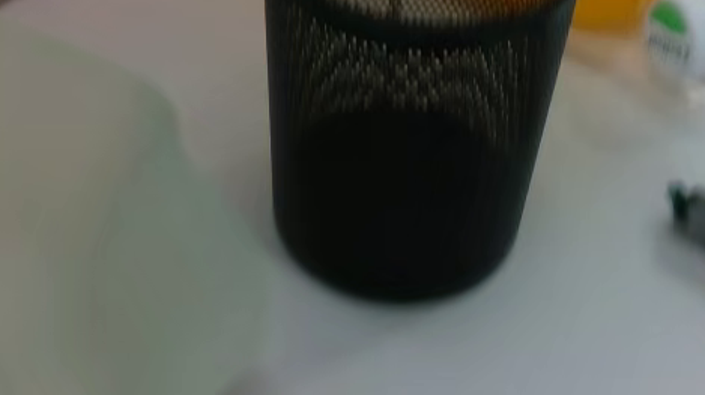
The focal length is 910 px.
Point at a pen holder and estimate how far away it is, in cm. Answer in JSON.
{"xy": [409, 75], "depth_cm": 20.7}
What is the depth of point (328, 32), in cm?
20.4
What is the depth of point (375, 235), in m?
0.248
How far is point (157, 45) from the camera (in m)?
0.342
